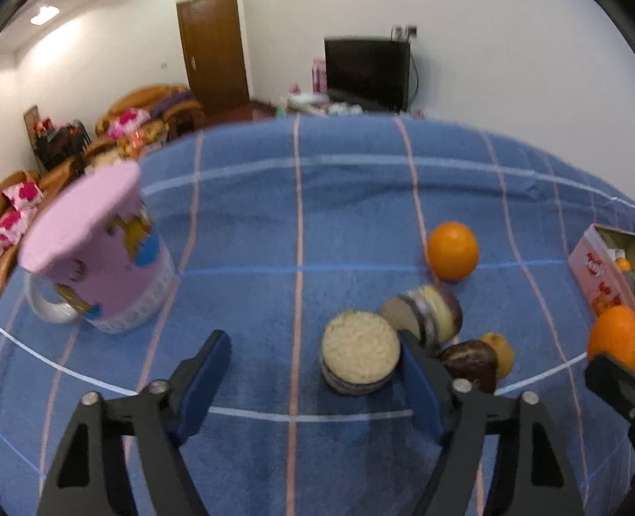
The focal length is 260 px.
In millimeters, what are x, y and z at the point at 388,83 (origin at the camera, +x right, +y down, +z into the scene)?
(419, -1016, 1225)

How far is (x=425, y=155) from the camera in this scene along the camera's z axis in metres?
0.191

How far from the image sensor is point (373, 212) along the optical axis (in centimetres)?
19.1

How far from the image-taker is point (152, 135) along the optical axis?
1466mm

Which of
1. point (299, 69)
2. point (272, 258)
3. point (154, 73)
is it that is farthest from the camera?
point (154, 73)

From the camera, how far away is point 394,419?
0.334ft

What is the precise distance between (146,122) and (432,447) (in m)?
3.449

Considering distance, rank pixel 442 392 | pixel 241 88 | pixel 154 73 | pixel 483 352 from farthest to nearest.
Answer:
pixel 241 88
pixel 154 73
pixel 483 352
pixel 442 392

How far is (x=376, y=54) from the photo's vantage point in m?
1.159

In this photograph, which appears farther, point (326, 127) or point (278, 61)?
point (278, 61)

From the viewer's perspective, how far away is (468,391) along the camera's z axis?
6.3 centimetres

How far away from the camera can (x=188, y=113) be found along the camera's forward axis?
2.352 meters

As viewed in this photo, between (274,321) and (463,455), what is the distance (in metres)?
0.117

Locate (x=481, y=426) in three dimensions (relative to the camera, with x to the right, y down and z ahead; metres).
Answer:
(0.045, 0.045, 0.048)

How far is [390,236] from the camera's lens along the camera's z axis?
7.14 inches

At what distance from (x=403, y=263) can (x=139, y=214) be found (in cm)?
17.1

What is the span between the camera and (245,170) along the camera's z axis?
199 mm

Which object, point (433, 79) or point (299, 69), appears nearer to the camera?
point (433, 79)

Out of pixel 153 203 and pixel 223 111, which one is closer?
pixel 153 203

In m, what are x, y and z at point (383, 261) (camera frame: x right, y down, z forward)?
(0.044, 0.002, 0.170)

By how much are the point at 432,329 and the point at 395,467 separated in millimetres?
67

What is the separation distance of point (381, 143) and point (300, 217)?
0.299 ft

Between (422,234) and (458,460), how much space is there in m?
0.163
